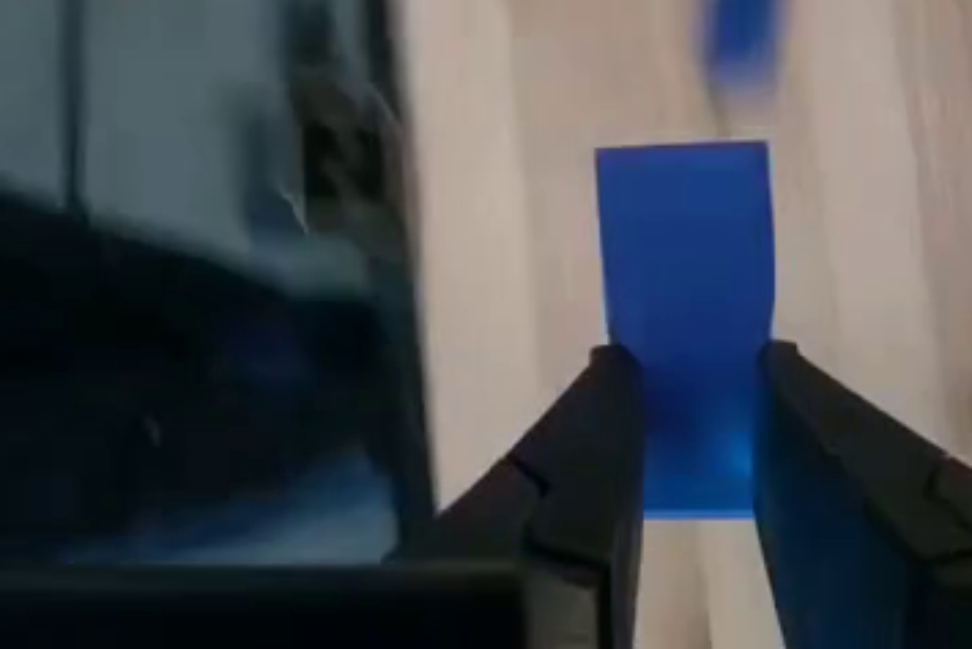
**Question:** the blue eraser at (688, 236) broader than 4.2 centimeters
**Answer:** nope

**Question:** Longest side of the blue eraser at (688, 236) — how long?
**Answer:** 4.4 centimeters

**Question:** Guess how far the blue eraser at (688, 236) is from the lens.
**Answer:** 9.9 centimeters

